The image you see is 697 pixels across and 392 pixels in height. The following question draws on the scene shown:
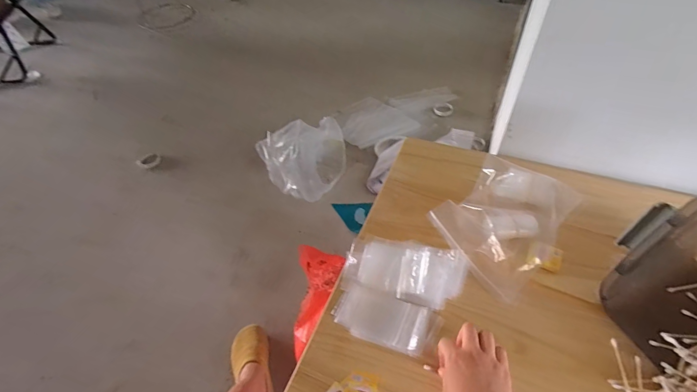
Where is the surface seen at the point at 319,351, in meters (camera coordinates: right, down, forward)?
(-0.042, 0.224, 0.520)

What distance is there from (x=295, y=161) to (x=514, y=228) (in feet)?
2.757

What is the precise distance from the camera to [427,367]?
49.3 cm

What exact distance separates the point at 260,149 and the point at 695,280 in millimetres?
1262

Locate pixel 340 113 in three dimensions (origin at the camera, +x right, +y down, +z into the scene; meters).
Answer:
(-0.034, -0.371, 1.650)

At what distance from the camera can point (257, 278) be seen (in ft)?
3.998

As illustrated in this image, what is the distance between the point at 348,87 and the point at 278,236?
63.10 inches

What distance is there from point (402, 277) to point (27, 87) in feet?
7.711

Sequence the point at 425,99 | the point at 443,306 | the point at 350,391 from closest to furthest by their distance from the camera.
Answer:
the point at 350,391 → the point at 443,306 → the point at 425,99

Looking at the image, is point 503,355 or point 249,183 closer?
point 503,355

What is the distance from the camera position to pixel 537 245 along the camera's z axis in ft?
1.927

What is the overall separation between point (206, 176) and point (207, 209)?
0.125 m

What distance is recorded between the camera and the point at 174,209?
1.360m

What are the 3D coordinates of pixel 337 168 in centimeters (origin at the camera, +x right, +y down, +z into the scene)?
(-4.1, -10.9, 143.1)

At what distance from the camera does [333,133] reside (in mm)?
1414

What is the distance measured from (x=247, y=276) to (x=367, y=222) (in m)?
0.719

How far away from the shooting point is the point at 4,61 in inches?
73.79

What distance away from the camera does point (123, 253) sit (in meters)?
1.291

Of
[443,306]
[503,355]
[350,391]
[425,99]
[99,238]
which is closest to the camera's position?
[503,355]

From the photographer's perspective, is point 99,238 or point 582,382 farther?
point 99,238

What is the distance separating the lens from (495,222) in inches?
23.70

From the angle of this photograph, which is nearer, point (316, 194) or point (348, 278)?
point (348, 278)

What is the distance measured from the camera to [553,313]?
524mm
